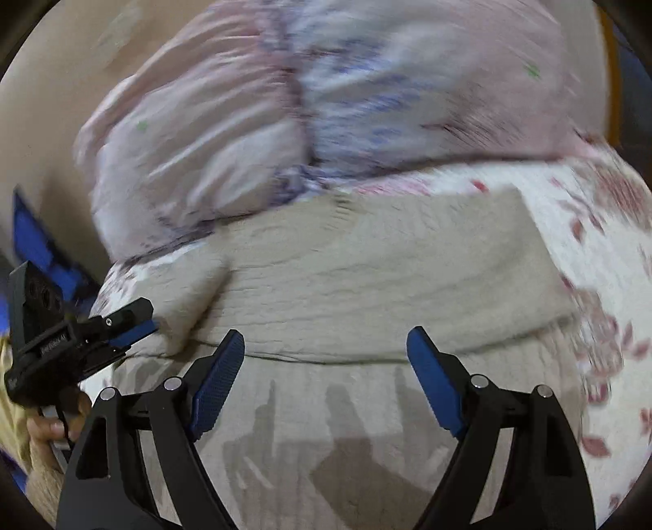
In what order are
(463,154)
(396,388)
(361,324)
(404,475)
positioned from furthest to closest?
(463,154) > (361,324) > (396,388) > (404,475)

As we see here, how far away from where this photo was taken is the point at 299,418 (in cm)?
12.9

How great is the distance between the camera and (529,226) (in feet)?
0.54

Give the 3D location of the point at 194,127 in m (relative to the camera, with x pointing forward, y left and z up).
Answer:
(0.264, 0.177, 0.189)

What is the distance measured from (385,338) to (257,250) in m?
0.18

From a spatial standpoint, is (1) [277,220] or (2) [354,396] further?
(1) [277,220]

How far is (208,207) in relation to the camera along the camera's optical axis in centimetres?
32.8

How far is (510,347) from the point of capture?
121 mm

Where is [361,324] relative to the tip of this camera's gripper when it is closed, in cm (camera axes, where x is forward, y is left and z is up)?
(3.1, -2.3, -0.1)

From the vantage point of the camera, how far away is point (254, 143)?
0.28 meters

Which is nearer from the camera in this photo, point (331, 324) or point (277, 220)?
point (331, 324)

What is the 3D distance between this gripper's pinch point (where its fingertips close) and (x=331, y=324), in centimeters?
3.7

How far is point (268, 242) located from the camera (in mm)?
271

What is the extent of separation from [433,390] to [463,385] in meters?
0.01

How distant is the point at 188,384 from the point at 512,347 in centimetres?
17.4

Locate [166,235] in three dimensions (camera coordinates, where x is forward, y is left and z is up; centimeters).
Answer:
(37.1, 27.9, 5.5)

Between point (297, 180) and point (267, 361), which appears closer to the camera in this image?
point (267, 361)

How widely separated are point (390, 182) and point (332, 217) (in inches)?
3.60

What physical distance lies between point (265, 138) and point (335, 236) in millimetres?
172

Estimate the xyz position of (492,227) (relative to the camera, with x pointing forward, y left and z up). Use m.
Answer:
(0.182, -0.146, 0.035)

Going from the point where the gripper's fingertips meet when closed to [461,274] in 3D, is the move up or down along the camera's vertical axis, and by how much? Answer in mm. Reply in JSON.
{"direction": "up", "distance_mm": 31}

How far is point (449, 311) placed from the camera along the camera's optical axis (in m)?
0.15

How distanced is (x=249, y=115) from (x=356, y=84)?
142mm

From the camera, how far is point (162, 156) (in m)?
0.28

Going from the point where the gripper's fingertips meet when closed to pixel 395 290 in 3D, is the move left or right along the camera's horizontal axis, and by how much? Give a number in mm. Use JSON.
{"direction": "right", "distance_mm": 48}

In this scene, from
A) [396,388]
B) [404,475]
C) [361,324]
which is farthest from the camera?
[361,324]

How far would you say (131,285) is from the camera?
1.278 feet
